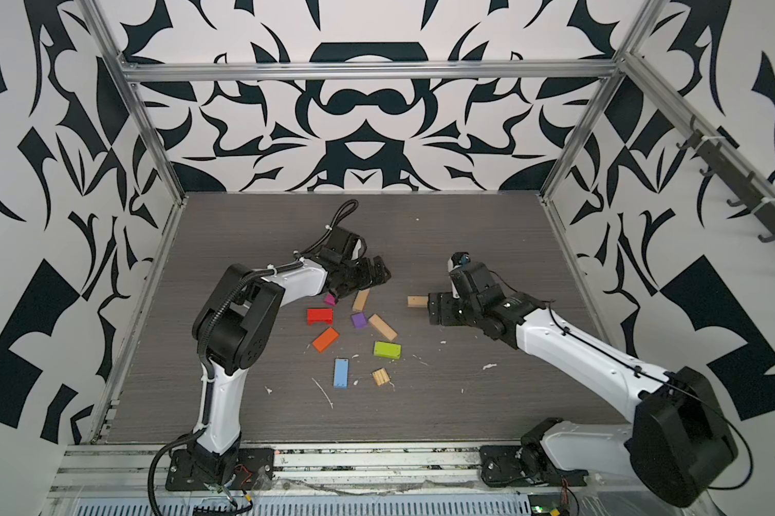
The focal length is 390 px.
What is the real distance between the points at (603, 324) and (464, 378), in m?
0.433
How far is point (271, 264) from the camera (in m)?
0.602
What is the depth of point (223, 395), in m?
0.579
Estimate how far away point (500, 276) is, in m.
0.779
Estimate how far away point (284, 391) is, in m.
0.854
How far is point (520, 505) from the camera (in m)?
0.718
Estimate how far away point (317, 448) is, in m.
0.783
